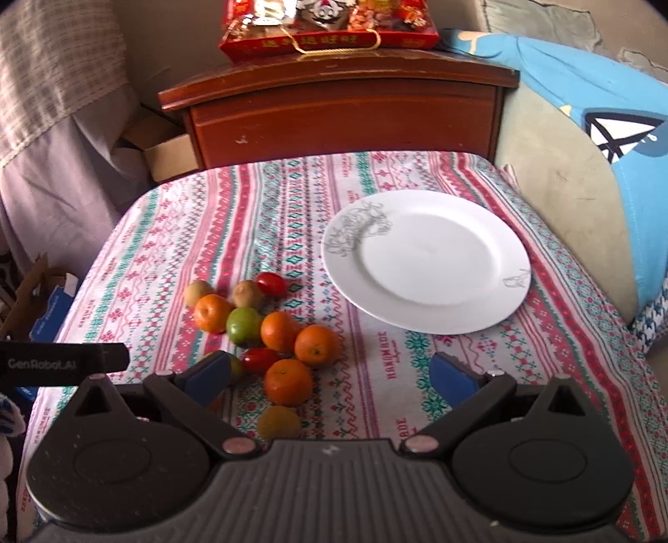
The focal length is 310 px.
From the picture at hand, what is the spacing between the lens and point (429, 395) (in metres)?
0.194

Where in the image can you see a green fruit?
[236,368]

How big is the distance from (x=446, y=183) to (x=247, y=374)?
34.2 centimetres

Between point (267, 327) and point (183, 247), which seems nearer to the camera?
point (267, 327)

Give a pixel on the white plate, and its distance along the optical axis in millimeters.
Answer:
[426, 259], 287 millimeters

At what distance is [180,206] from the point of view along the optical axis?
39.6 centimetres

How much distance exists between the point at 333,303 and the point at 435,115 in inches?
12.19

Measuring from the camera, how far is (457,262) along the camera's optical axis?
0.921 feet

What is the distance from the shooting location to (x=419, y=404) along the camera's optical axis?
0.627 feet

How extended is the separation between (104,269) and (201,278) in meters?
0.160

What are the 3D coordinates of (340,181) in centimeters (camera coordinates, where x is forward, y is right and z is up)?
(39.8, 1.3, 13.2)

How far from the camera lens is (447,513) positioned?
0.037 metres

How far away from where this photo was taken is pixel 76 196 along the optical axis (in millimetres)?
406

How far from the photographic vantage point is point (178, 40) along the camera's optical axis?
0.531 meters

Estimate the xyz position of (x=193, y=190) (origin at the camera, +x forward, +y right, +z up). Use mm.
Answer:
(399, -195, 128)

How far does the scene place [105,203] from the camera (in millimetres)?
441

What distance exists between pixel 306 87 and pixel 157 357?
1.125ft

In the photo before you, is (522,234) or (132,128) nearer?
(522,234)

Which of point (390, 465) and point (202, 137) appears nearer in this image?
point (390, 465)
